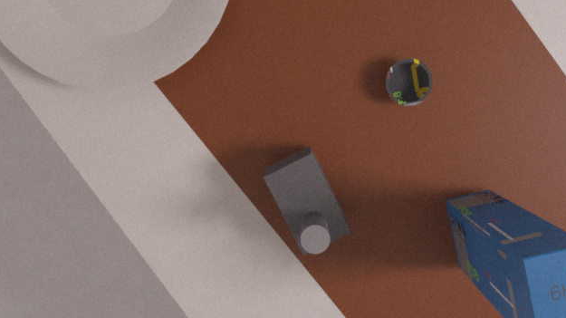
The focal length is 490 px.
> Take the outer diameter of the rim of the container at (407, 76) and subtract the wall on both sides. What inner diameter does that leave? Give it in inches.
1.4
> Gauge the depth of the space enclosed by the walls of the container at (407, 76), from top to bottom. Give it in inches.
0.6
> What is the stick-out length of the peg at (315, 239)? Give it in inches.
1.6
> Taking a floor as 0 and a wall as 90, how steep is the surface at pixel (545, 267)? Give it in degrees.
0
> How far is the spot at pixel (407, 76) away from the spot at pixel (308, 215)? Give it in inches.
6.0
